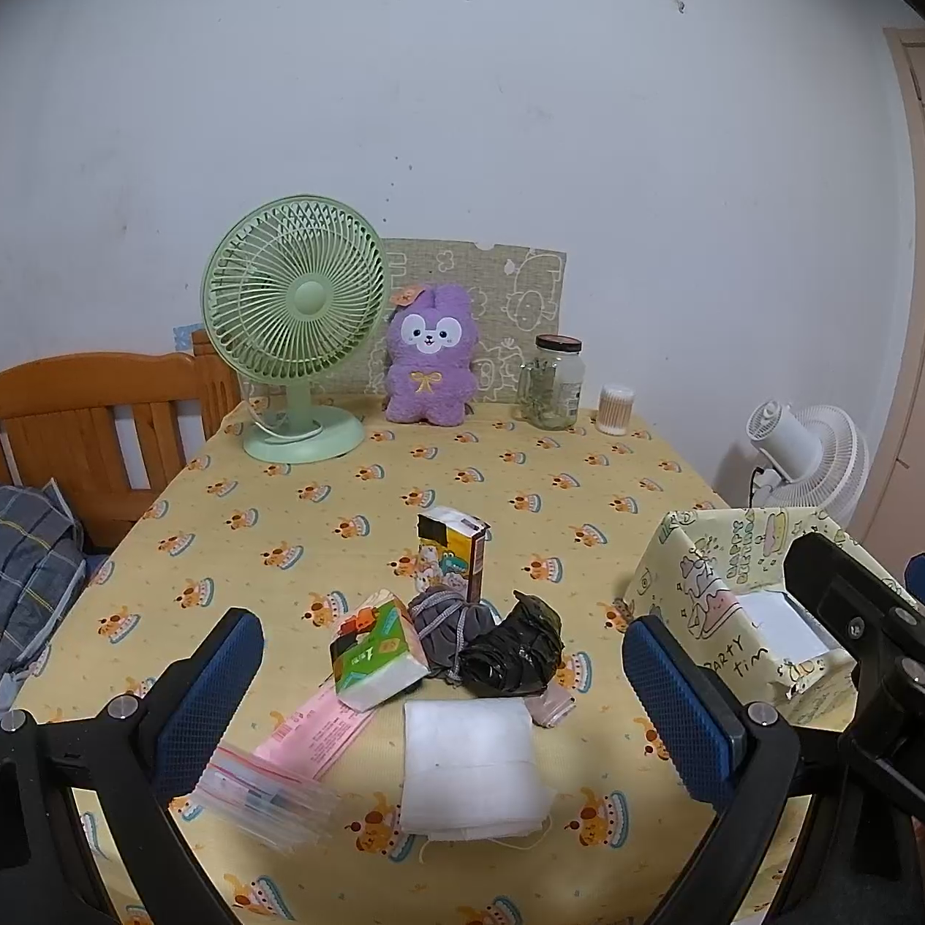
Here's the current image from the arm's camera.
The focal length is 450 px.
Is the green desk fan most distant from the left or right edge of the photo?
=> right
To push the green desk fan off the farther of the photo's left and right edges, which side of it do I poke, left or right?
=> left
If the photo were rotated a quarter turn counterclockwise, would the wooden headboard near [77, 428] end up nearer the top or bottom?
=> bottom
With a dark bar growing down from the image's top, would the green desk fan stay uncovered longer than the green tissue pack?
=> no
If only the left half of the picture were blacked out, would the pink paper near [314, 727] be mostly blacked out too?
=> yes
